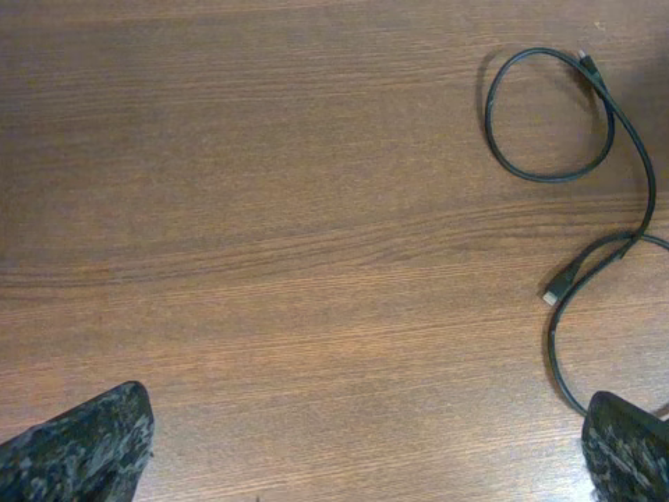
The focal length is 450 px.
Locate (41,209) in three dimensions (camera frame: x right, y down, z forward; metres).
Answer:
(-0.264, -0.037, 0.434)

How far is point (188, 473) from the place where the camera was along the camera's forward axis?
0.374 metres

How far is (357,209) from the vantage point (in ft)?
1.368

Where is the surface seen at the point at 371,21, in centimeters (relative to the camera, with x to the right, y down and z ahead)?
(3.9, -23.6, 46.3)

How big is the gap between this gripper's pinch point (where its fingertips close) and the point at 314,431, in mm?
304

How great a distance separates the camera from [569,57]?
0.438 meters

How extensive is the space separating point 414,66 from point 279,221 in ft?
0.679

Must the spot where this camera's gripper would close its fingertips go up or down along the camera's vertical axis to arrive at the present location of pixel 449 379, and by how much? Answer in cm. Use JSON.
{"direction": "down", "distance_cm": 7.6}

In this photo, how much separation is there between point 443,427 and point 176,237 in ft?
0.937

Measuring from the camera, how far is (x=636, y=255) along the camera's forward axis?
39.2cm

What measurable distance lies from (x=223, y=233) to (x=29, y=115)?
0.738ft

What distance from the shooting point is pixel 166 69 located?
462 millimetres

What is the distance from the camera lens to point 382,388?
1.246 ft

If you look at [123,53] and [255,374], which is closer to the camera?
[255,374]

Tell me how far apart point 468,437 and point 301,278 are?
0.196m

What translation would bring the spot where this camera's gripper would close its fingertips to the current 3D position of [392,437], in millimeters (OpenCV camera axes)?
(40, 120, 275)

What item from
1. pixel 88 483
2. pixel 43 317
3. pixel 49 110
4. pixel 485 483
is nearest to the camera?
pixel 88 483

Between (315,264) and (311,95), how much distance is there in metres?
0.169

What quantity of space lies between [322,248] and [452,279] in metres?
0.119

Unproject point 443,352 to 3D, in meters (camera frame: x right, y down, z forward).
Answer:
(0.095, 0.087, 0.383)

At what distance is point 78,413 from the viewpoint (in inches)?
3.17

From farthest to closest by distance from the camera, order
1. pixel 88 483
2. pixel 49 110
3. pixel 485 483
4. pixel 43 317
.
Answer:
pixel 49 110, pixel 43 317, pixel 485 483, pixel 88 483

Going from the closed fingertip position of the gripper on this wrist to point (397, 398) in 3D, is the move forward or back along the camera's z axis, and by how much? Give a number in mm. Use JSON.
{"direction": "forward", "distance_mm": 282}

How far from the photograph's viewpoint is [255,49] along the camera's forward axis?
1.516 ft

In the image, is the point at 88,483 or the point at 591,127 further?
the point at 591,127

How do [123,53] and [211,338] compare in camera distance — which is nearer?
[211,338]

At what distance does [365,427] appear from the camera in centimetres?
37.3
